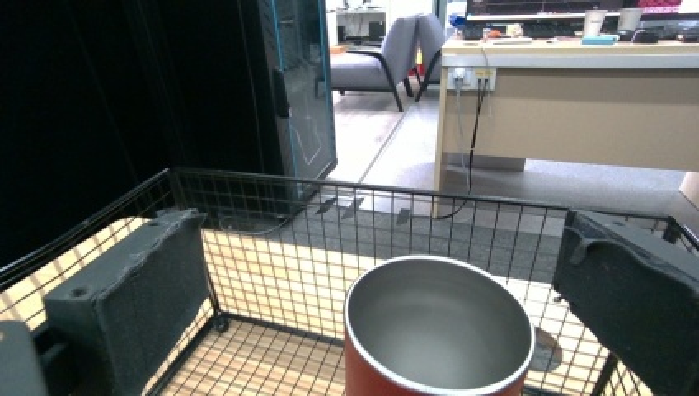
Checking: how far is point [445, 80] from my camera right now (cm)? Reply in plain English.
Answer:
Point [445, 80] lies at roughly 136cm from the camera.
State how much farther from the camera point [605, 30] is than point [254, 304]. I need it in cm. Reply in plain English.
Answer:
Along the depth axis, point [605, 30] lies beyond point [254, 304] by 106cm.
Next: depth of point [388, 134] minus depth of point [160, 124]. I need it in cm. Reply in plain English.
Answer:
The depth of point [388, 134] minus the depth of point [160, 124] comes out to 132cm.
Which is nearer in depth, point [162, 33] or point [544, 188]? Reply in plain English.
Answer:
Of point [162, 33] and point [544, 188], the camera is closer to point [162, 33].
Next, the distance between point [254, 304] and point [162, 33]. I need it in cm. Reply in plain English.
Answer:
The direct distance between point [254, 304] and point [162, 33] works out to 124cm.
